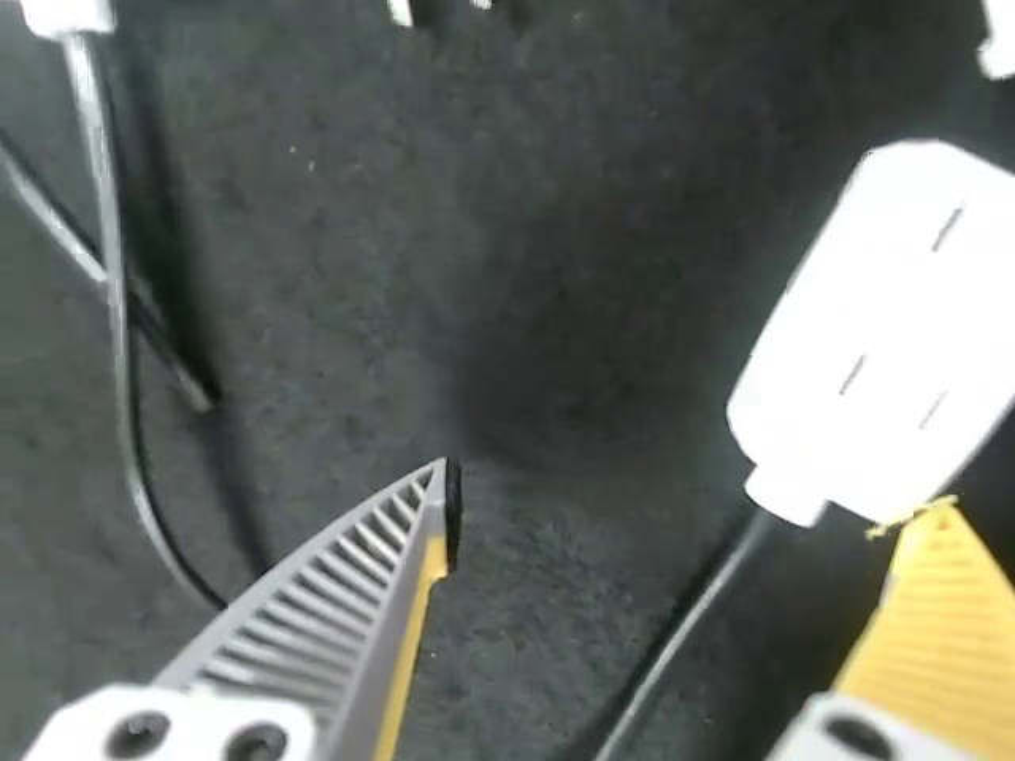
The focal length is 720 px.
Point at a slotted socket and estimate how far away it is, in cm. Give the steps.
Pixel: (880, 340)
Opposite edges: (799, 523), (999, 168)
Size in the image = √((999 - 799)² + (523 - 168)²) = 407 px
Physical size ≈ 5.8 cm
Distance from the camera = focal length × physical size / size in the image = 720 × 5.8 / 407 = 10.3 cm
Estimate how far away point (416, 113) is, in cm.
12.2
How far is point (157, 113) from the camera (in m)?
0.129
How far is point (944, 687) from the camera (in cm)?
8.1
